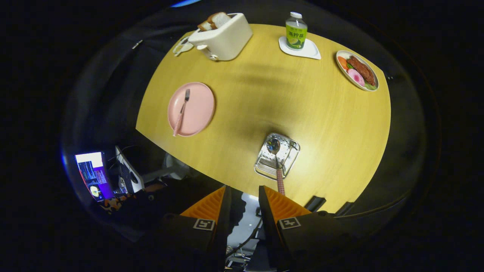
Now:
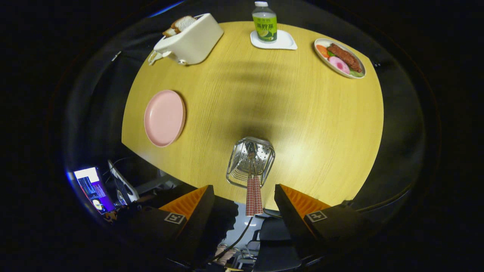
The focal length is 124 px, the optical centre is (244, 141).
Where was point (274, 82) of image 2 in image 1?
[299, 87]
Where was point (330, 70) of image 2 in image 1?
[347, 81]
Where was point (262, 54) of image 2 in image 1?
[289, 60]
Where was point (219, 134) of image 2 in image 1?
[245, 129]
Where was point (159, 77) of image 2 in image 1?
[185, 69]
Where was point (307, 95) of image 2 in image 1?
[327, 102]
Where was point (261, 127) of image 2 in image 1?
[285, 126]
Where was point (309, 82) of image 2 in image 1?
[329, 91]
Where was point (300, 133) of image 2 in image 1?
[317, 135]
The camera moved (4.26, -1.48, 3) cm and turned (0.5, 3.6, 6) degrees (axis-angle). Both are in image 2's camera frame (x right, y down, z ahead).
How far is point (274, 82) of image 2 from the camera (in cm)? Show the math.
In image 1: (299, 87)
Lens distortion: too large to triangulate
Depth by eye ≈ 27.9 cm
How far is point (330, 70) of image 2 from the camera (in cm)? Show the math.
In image 1: (347, 81)
Lens distortion: too large to triangulate
Depth by eye ≈ 23.5 cm
